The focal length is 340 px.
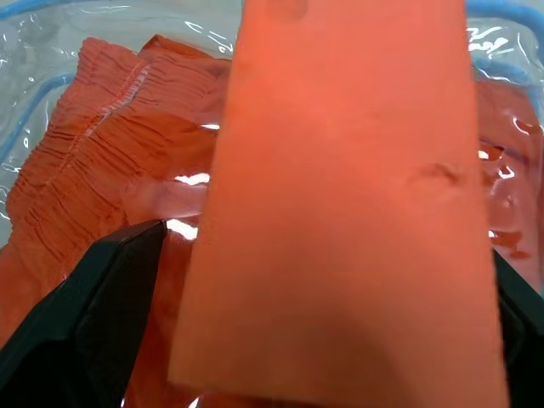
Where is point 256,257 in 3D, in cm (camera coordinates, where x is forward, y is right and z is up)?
(6.1, -0.2, -1.0)

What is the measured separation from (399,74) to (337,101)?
0.046 ft

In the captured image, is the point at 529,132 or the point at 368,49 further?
the point at 529,132

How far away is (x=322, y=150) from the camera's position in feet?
0.207

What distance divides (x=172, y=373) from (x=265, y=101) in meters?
0.056

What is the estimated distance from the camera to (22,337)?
0.181 ft

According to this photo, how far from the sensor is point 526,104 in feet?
0.347

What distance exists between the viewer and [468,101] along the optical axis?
65 millimetres

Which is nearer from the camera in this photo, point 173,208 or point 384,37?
point 384,37

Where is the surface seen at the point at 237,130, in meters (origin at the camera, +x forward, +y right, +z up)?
(0.068, -0.006, 0.015)

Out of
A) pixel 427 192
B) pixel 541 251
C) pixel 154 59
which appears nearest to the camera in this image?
pixel 427 192

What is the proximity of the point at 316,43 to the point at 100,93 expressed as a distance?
3.61 inches

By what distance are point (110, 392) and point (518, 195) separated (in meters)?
0.115

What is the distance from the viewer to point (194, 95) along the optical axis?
121 millimetres

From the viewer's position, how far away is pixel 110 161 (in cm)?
11.4

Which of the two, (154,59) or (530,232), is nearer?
(530,232)

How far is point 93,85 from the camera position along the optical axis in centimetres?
12.9

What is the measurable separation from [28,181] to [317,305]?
11.1cm

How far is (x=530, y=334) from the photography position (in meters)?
0.058

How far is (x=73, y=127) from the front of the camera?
4.77 inches

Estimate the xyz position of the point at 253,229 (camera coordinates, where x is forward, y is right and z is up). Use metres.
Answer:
(0.063, -0.002, -0.005)

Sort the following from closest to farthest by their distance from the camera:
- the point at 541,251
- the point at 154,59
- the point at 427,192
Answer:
the point at 427,192, the point at 541,251, the point at 154,59
